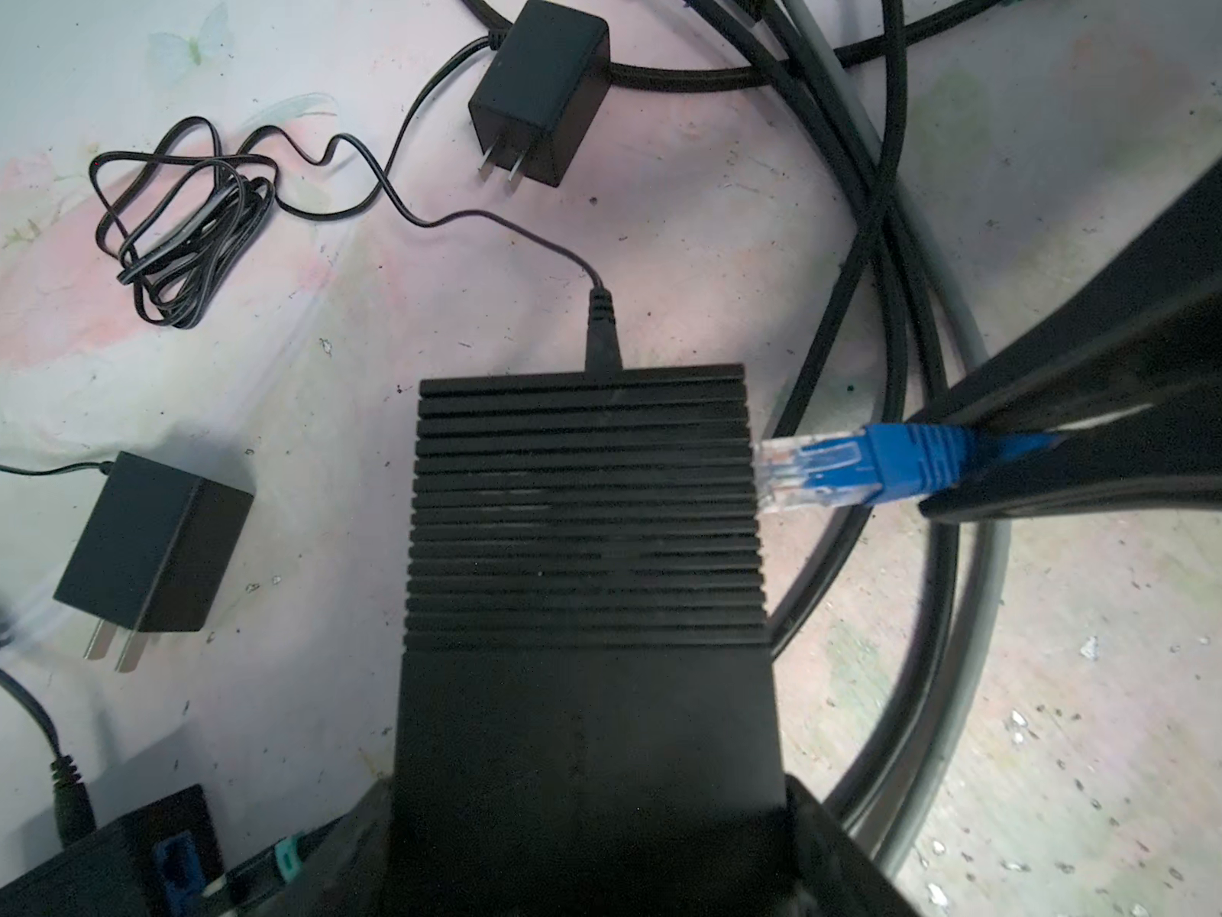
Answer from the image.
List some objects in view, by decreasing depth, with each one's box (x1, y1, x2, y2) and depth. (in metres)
1. thick black cable: [461, 0, 1003, 93]; 0.207 m
2. black network device: [469, 0, 610, 187]; 0.184 m
3. thick black cable: [748, 28, 926, 657]; 0.179 m
4. black network device: [54, 452, 253, 632]; 0.163 m
5. gray cable: [781, 0, 1010, 876]; 0.150 m
6. thick black cable: [766, 4, 959, 825]; 0.150 m
7. black network device: [386, 366, 792, 914]; 0.086 m

